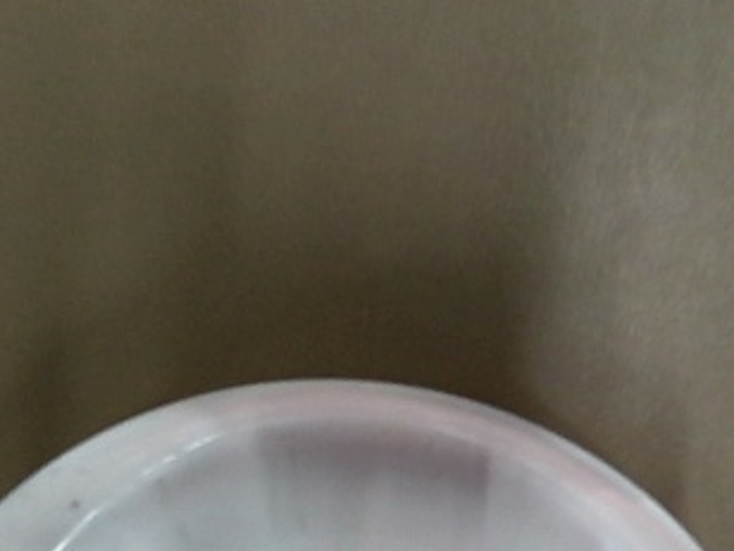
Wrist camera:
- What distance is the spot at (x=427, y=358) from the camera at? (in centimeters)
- Estimated at 19.1 cm.
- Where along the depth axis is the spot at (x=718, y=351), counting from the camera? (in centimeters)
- The camera is 18.4 cm from the spot at (x=718, y=351).
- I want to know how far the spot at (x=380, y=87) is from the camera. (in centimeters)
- About 19.0 cm.
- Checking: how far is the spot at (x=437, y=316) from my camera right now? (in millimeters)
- Its depth is about 191 mm.
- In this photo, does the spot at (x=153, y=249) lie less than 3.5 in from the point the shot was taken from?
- nope
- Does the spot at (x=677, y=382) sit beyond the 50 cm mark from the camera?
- nope
